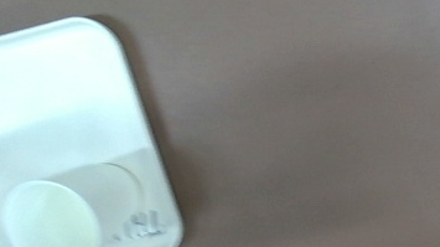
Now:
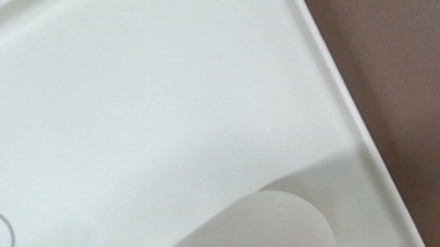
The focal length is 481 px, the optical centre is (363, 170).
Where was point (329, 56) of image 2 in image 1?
[146, 112]
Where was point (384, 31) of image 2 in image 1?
[178, 105]
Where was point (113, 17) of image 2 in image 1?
[39, 62]
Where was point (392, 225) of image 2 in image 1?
[169, 200]
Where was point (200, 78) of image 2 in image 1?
[81, 104]
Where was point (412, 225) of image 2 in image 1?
[177, 203]
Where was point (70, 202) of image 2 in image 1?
[4, 148]
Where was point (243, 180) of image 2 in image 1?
[98, 160]
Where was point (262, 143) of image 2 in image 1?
[109, 144]
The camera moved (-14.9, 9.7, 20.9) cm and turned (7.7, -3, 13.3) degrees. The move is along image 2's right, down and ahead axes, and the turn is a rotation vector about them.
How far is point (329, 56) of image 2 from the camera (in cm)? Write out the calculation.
Same point in image 1: (146, 112)
Lens distortion: small
Corrected for the turn = (146, 112) rotated by (-7.7, 3, -13.3) degrees = (176, 224)
Disparity in y = 224 − 56 = 168 px
Pixels from centre = 224 − 170 = 54 px
Depth = (focal length × move down − pixels from centre × move ahead) / disparity = (481 × 9.7 − 54 × 20.9) / 168 = (4665.7 − 1128.6) / 168 = 3537.1 / 168 = 21.1 cm
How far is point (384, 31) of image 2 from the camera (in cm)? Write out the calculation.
Same point in image 1: (178, 105)
Lens distortion: small
Corrected for the turn = (178, 105) rotated by (-7.7, 3, -13.3) degrees = (204, 210)
Disparity in x = 204 − 384 = -180 px
Pixels from centre = 204 − 363 = -159 px
Depth = (focal length × move right − pixels from centre × move ahead) / disparity = (481 × (-14.9) − (-159) × 20.9) / (-180) = (-7166.9 − (-3323.1)) / (-180) = -3843.8 / (-180) = 21.4 cm
